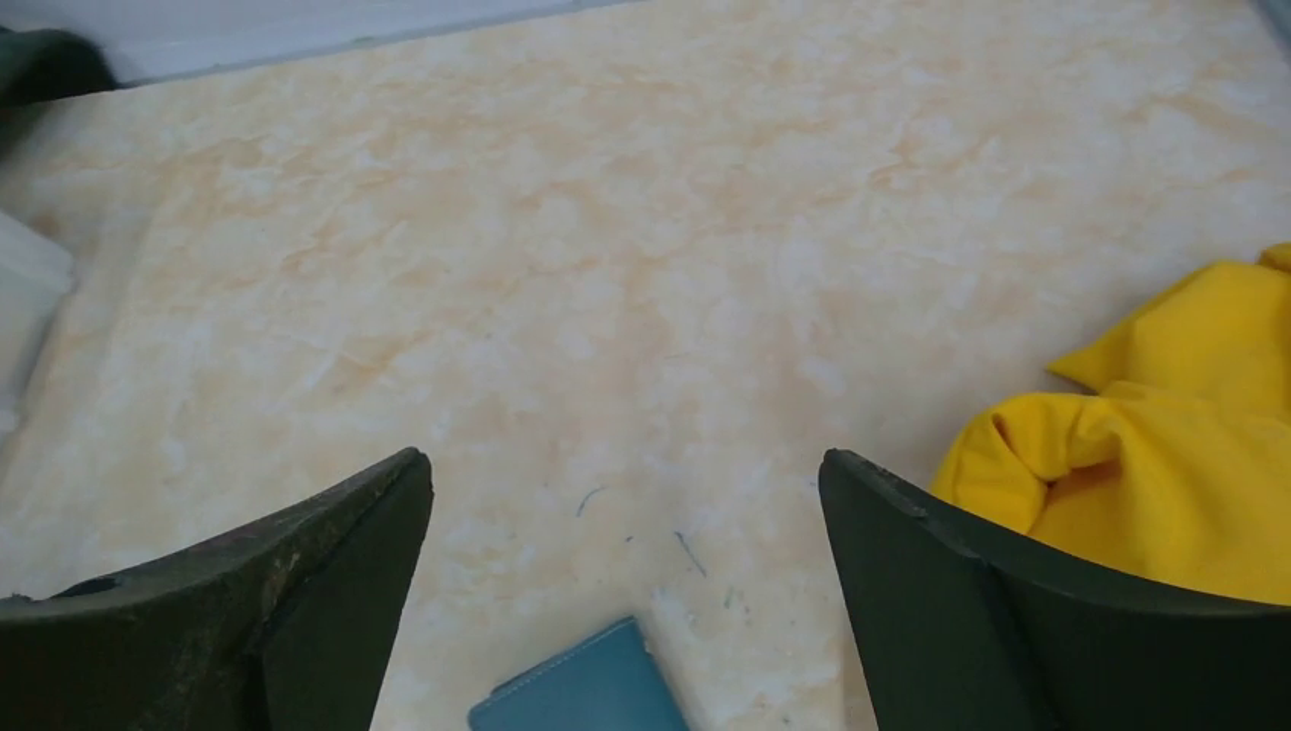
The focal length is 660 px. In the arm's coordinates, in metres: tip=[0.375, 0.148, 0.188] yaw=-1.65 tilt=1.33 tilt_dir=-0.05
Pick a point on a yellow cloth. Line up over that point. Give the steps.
Yellow cloth: pixel (1136, 472)
Going straight down, the gripper lands at: (682, 579)
Error right in the image ≈ 0.148 m
Error up in the image ≈ 0.012 m
Image right, in the arm's axes = (cos(yaw), sin(yaw)) = (cos(-1.65), sin(-1.65)) = (-0.079, -0.997)
Image up, in the arm's axes = (-sin(yaw), cos(yaw)) = (0.997, -0.079)
Move = error right × image right + error up × image up = 0.148 × (-0.079, -0.997) + 0.012 × (0.997, -0.079) = (0.000, -0.149) m
Goal = tip + move = (0.375, 0.148) + (0.000, -0.149) = (0.375, -0.001) m
Length of the move = √(0.000² + (-0.149)²) = 0.149 m
Lined up before the move (within 0.02 m)? 0.149 ≥ 0.02, so no
